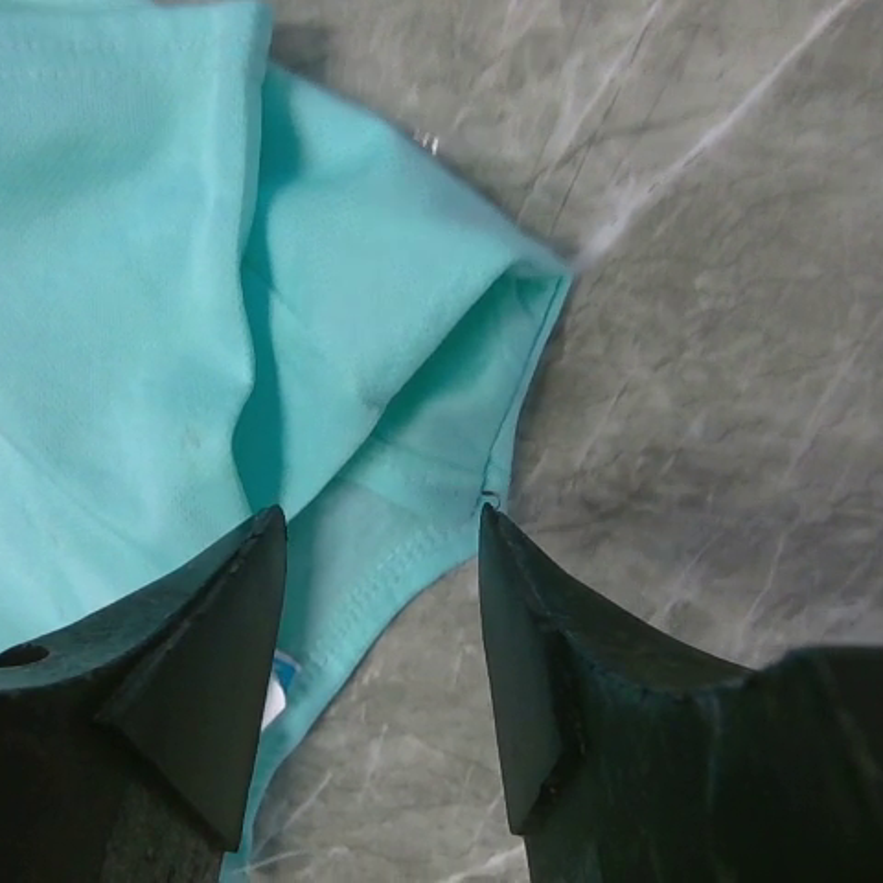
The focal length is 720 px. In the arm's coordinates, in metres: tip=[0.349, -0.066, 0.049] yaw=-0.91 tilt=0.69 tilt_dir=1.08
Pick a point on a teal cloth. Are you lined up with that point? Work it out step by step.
Teal cloth: at (138, 293)
Where the gripper would land if it went straight down: (427, 479)
Error right in the image: about -0.075 m
Error up in the image: about 0.044 m
Image right, in the arm's axes = (cos(yaw), sin(yaw)) = (cos(-0.91), sin(-0.91)) = (0.614, -0.790)
Image up, in the arm's axes = (-sin(yaw), cos(yaw)) = (0.790, 0.614)
Move = error right * image right + error up * image up = -0.075 * (0.614, -0.790) + 0.044 * (0.790, 0.614) = (-0.011, 0.086) m
New position = tip + move = (0.349, -0.066) + (-0.011, 0.086) = (0.338, 0.020) m
Distance to move = sqrt((-0.011)^2 + 0.086^2) = 0.087 m
Lined up (within 0.02 m)? 0.087 >= 0.02, so no
